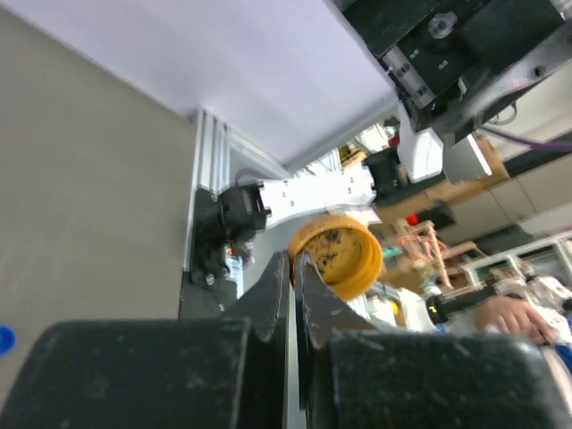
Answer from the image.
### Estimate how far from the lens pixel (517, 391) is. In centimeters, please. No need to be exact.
3

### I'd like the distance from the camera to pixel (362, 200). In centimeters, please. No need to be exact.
59

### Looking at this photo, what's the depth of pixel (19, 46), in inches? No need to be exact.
21

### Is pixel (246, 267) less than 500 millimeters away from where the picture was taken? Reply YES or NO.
NO.

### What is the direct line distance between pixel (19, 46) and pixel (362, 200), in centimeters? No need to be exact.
58

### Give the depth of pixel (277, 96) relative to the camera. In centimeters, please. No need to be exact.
78

